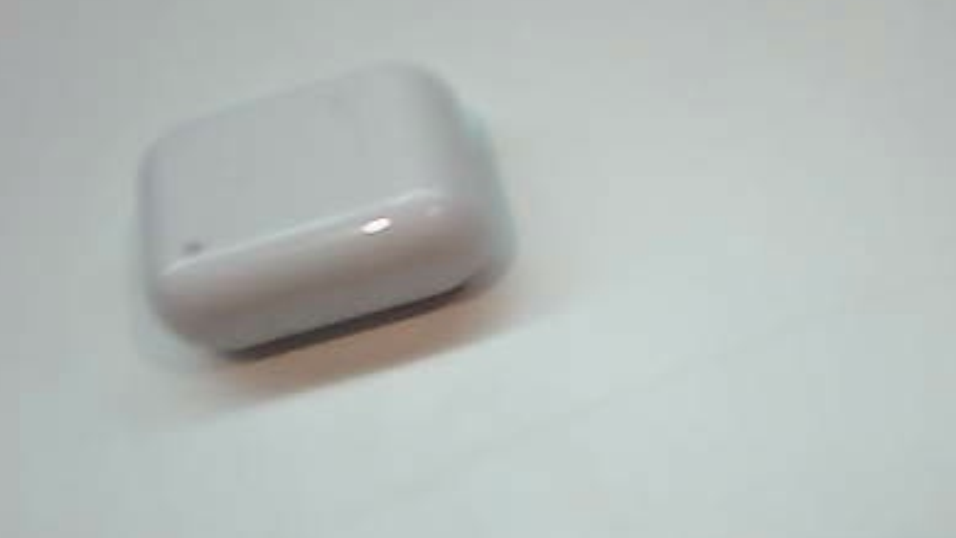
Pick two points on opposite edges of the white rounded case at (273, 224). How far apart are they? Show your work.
Actual span ≈ 6.1 cm
Edge pixels: (142, 261), (495, 163)
Apparent span = √((495 - 142)² + (261 - 163)²) = 366 px
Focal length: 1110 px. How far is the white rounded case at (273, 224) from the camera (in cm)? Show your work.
Depth = focal length · actual span / apparent span = 1110 · 6.1 / 366 = 18.5 cm
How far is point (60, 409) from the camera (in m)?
0.187
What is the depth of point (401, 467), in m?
0.174
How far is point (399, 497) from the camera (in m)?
0.172
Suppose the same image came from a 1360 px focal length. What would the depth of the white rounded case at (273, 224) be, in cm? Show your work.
Depth = focal length · actual span / apparent span = 1360 · 6.1 / 366 = 22.7 cm
